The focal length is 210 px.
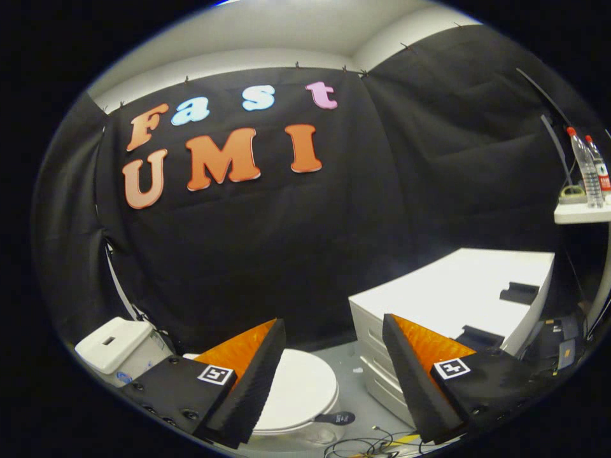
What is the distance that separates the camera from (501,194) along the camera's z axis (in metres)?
0.666

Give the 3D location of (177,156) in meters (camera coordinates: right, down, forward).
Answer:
(-0.756, -0.482, 0.971)

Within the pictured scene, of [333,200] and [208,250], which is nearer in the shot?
[208,250]

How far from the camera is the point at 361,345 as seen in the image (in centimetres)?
52.9

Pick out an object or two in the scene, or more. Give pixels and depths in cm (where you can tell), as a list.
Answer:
- white tank (113,343)
- white shelf (590,213)
- white drawer cabinet (460,296): 35.2 cm

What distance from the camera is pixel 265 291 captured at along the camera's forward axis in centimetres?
113.4

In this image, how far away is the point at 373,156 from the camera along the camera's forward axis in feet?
4.058

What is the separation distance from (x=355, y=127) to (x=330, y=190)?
587mm

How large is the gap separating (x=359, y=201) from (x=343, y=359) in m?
1.129

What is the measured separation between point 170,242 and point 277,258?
0.638 metres

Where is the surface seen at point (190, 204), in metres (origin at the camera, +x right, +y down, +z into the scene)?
(-0.629, -0.156, 1.009)

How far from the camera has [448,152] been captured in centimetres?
89.7

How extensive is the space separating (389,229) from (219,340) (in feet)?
4.607

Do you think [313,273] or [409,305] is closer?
[409,305]

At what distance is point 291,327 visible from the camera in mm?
1192

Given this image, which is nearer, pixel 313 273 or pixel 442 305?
pixel 442 305

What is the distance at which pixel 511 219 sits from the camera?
63.1cm

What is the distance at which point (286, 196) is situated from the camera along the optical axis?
3.685ft
